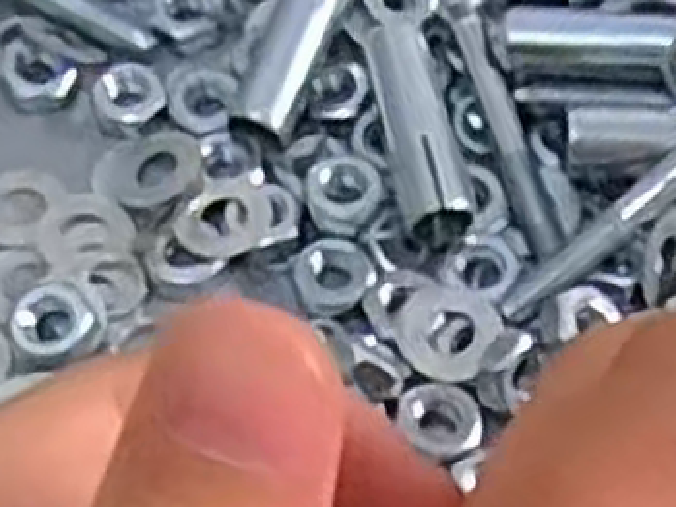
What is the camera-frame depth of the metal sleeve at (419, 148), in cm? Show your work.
Edges: (379, 24), (449, 244)
Actual span across the view ≈ 3.9 cm
Span in pixels = √((449 − 379)² + (244 − 24)²) = 231 px
Focal length ≈ 1470 px
Distance from the camera = focal length × actual span / span in pixels = 1470 × 3.9 / 231 = 24.8 cm
